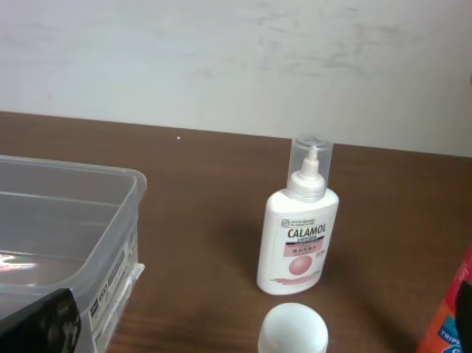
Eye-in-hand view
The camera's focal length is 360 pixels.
Which direction, left or right, aligns the end effector with the white cap at column 294, row 331? -> right
What's the image-vertical offset of the white cap at column 294, row 331 from the gripper's line in the wrist camera? -> 5.8 centimeters down
State the lateral offset of the white bottle at column 301, row 206 with respect to the gripper tips. -> 3.7 centimeters to the right
